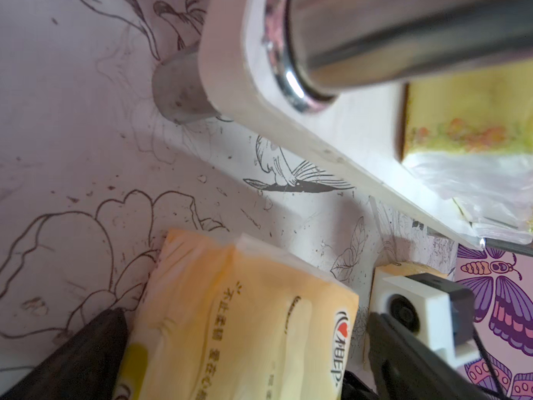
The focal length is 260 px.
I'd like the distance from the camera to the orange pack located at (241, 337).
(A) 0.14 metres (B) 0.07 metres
B
